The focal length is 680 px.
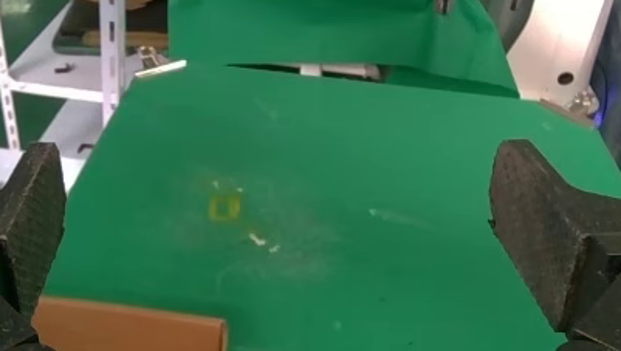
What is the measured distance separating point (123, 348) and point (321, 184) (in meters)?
0.296

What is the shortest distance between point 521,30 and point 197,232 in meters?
1.588

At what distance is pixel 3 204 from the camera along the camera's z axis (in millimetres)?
124

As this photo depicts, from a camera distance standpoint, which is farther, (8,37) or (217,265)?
(8,37)

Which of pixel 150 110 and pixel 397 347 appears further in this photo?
pixel 150 110

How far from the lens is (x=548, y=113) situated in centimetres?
91.7

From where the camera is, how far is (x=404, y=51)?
144.6cm

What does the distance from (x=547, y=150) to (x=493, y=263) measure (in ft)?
0.759

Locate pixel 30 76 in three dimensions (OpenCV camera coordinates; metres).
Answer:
(-0.744, -0.261, 1.700)

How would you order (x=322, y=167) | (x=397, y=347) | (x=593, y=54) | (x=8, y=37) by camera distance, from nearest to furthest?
(x=397, y=347) < (x=322, y=167) < (x=593, y=54) < (x=8, y=37)

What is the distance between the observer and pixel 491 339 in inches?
23.83

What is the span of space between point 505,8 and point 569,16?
0.566 feet

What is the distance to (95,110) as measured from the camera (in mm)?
2062

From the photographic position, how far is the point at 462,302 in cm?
63.4

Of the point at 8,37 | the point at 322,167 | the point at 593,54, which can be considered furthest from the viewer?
the point at 8,37

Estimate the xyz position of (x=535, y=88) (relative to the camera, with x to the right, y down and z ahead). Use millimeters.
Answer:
(686, -273, 2162)

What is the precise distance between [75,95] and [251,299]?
4.100ft

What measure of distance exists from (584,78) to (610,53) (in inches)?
4.12

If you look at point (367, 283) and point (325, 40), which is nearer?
point (367, 283)

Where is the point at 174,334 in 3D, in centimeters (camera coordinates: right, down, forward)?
(-10.4, 12.0, 51.1)

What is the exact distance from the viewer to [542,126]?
89.1 centimetres

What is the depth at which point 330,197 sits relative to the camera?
2.382 feet

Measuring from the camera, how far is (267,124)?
0.821 meters
